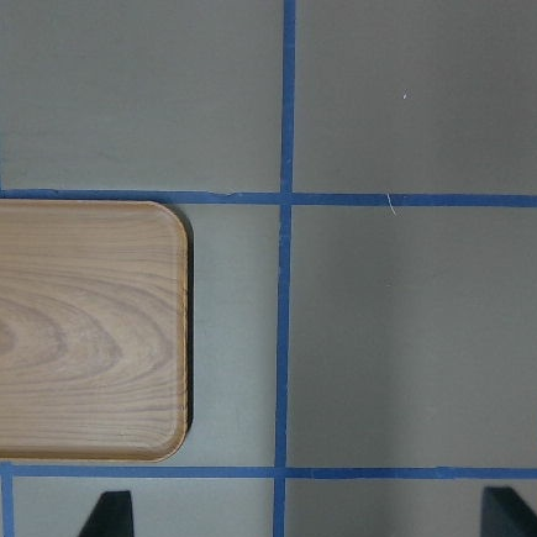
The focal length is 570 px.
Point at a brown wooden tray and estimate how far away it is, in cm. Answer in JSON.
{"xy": [24, 321], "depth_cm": 49.0}
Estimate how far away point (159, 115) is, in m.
0.472
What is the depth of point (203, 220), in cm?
48.2
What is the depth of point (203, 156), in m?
0.476
